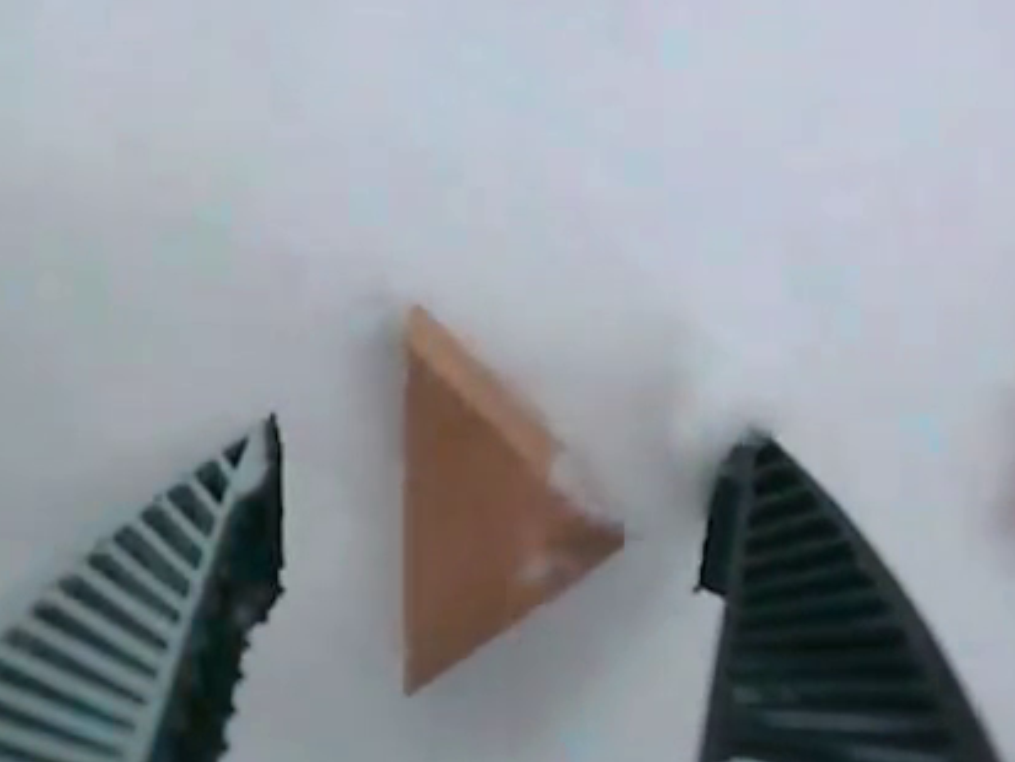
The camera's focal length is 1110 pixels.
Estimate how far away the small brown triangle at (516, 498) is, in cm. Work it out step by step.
Real size: about 2.2 cm
Endpoints: (405, 500), (599, 498)
Size in the image = sqrt((599 - 405)^2 + (500 - 498)^2) = 194 px
Depth = focal length * real size / size in the image = 1110 * 2.2 / 194 = 12.6 cm
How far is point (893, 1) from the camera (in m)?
0.104
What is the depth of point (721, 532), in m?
0.110
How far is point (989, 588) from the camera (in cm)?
12.2
